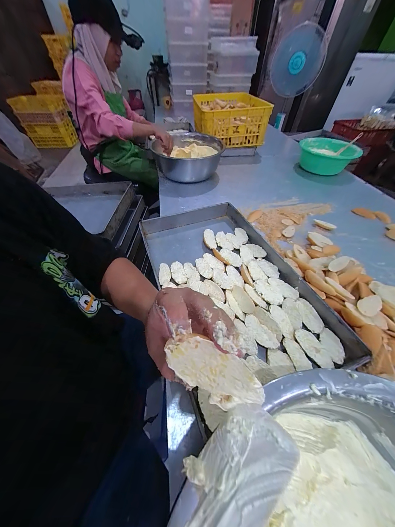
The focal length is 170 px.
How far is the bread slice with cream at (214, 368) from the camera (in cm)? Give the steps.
Edges: (164, 346), (263, 402)
Real size ≈ 8.8 cm
Size in pixels = √((263 − 164)² + (402 − 346)²) = 114 px
Distance from the camera = focal length × real size ÷ size in pixels = 170 × 8.8 ÷ 114 = 13.1 cm
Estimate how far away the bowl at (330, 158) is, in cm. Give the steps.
Edges: (299, 153), (362, 154)
Real size ≈ 36.8 cm
Size in pixels = √((362 − 299)² + (154 − 153)²) = 63 px
Distance from the camera = focal length × real size ÷ size in pixels = 170 × 36.8 ÷ 63 = 99.3 cm
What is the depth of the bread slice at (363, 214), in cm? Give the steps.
Edges: (352, 209), (376, 217)
Real size ≈ 10.9 cm
Size in pixels = √((376 − 352)² + (217 − 209)²) = 25 px
Distance from the camera = focal length × real size ÷ size in pixels = 170 × 10.9 ÷ 25 = 74.1 cm
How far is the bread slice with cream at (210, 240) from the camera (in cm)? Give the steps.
Edges: (207, 229), (212, 249)
Real size ≈ 7.6 cm
Size in pixels = √((212 − 207)² + (249 − 229)²) = 21 px
Distance from the camera = focal length × real size ÷ size in pixels = 170 × 7.6 ÷ 21 = 61.5 cm
